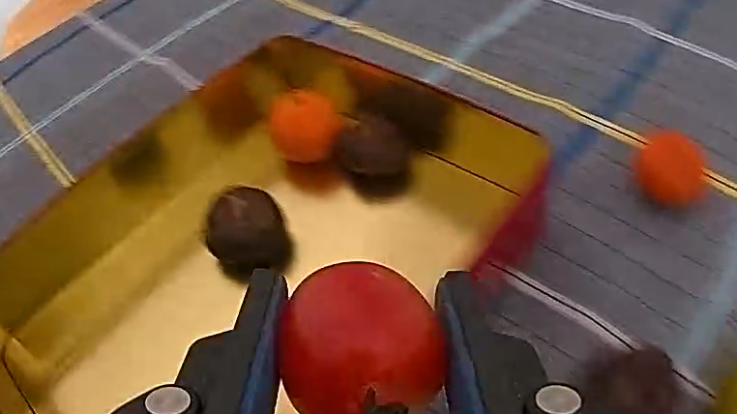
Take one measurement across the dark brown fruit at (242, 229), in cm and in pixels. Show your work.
Real span ≈ 3.9 cm
Opposite edges: (204, 235), (285, 224)
Span in pixels = √((285 - 204)² + (235 - 224)²) = 82 px
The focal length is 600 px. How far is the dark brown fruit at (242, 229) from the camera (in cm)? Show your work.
Distance from the camera = focal length · real span / span in pixels = 600 · 3.9 / 82 = 28.5 cm
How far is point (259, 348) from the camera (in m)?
0.090
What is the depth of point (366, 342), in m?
0.097
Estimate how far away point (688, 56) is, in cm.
34.2
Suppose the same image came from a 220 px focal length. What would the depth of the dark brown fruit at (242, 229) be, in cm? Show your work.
Distance from the camera = focal length · real span / span in pixels = 220 · 3.9 / 82 = 10.5 cm
